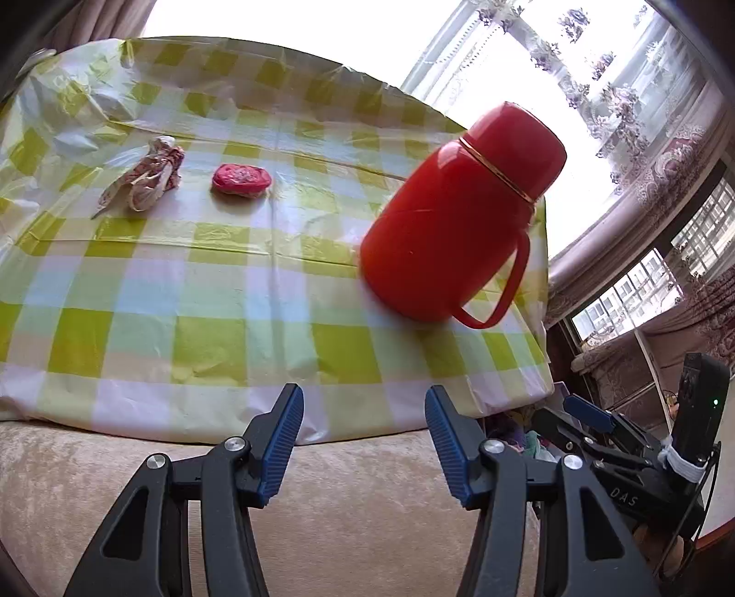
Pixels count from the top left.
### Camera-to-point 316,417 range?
Roughly 19.1 cm.

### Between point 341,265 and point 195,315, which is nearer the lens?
Point 195,315.

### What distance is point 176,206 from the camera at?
Roughly 23.4 cm.

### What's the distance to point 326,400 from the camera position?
Roughly 20.2 cm.

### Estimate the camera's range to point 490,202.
Roughly 19.5 cm.

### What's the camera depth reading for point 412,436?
Roughly 21.5 cm.

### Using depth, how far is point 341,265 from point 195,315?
Roughly 15.6 cm.

